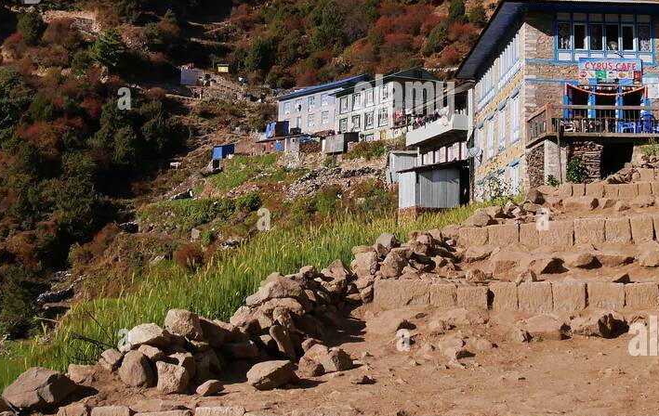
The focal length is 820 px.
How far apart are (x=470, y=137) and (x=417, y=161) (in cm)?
676

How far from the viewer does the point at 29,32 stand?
265ft

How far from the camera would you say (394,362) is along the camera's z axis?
28.9 ft

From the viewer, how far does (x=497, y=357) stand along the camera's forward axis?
28.9 ft

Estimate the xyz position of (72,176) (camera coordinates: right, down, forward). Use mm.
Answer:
(-18262, -2306, 60641)

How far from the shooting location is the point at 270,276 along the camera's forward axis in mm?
10722

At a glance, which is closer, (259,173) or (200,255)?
(200,255)

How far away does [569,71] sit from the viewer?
28693mm

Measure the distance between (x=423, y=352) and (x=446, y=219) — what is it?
8305 millimetres

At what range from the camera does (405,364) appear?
869cm

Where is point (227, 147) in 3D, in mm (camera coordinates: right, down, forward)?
(-8006, -4845, 65762)

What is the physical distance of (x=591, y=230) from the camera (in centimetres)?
1229

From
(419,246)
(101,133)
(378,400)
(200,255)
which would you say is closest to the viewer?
(378,400)

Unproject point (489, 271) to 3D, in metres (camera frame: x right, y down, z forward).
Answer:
(2.32, 0.92, 11.89)

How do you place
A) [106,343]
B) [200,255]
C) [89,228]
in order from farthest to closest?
[89,228], [200,255], [106,343]

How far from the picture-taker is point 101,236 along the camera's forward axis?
54.6m

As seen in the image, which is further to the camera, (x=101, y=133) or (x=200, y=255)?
(x=101, y=133)

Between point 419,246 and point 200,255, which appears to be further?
point 200,255

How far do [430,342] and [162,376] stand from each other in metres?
3.20

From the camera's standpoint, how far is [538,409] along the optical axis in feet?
22.5

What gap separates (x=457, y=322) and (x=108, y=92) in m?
66.8

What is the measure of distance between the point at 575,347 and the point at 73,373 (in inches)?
201

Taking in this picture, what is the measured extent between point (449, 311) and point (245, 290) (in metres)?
2.85
